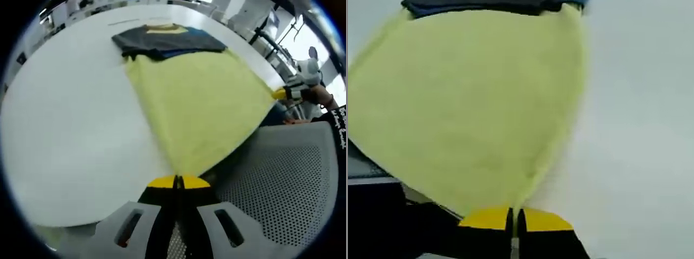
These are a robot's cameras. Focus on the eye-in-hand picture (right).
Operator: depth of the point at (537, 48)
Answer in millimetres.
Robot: The point at (537, 48) sits about 180 millimetres away.
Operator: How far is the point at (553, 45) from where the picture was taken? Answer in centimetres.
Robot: 17.8 centimetres.
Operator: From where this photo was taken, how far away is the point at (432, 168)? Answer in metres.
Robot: Close to 0.148 metres.
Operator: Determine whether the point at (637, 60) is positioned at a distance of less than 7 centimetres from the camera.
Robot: nope
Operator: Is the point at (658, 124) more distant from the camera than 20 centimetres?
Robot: nope
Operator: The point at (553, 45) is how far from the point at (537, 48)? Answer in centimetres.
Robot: I get 1.5 centimetres.
